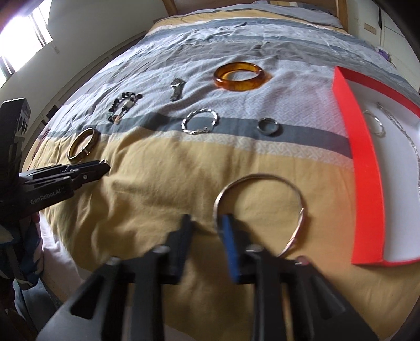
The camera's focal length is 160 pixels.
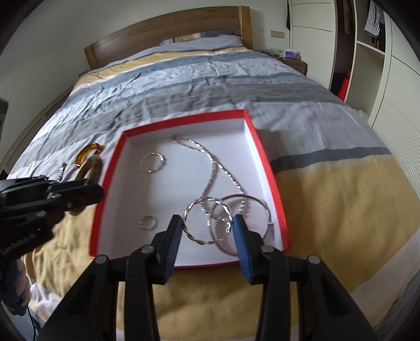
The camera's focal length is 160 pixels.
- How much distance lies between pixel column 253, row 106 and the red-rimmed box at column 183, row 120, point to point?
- 16.2 cm
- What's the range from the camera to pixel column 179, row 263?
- 15.0 cm
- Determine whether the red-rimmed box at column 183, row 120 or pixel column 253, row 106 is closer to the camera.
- the red-rimmed box at column 183, row 120
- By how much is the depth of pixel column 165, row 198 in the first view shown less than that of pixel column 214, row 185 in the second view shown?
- 7.6 cm
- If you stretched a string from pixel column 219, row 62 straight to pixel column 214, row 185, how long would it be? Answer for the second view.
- 74.8 cm
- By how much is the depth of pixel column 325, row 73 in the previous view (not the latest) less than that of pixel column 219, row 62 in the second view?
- 50.1 cm
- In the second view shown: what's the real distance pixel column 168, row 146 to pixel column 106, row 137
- 19.1 cm
